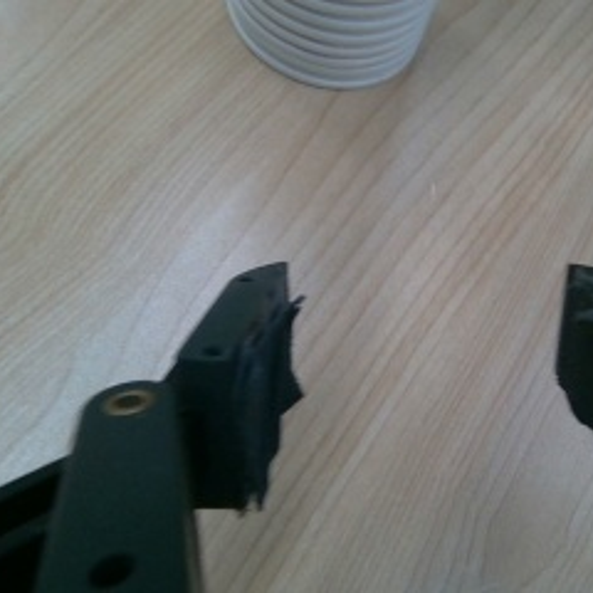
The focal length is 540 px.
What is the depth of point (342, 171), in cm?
17.7
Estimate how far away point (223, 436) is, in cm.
7.2
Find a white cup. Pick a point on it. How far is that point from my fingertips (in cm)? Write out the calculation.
Where the fingertips would meet: at (420, 306), depth ~ 11.2 cm
White cup: at (339, 43), depth ~ 16.8 cm
Ahead = object depth - fingertip depth = 16.8 - 11.2 = 5.6 cm
Right of the fingertips ~ -2.0 cm
Down from the fingertips ~ -8.2 cm
Straight-line distance = sqrt(ahead**2 + right**2 + down**2) = sqrt(5.6**2 + (-2.0)**2 + (-8.2)**2) = 10.1 cm
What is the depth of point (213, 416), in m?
0.071
